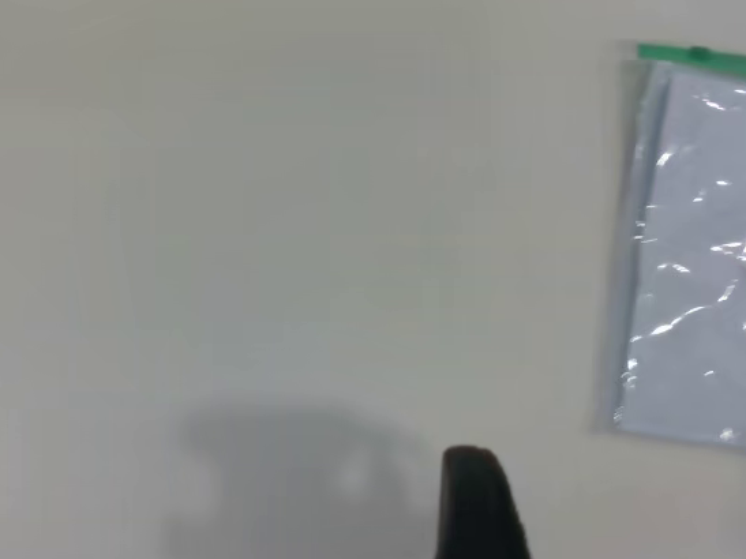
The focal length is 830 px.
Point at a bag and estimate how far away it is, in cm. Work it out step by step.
Position in the image: (698, 246)
Opposite edges: (689, 49), (689, 439)
Size in the image = 439 - 49 = 390 px
Physical size ~ 24.2 cm
Distance from the camera = focal length * physical size / size in the image = 830 * 24.2 / 390 = 51.5 cm
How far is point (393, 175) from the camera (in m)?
0.522
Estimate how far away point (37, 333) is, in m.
0.505
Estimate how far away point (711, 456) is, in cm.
49.0
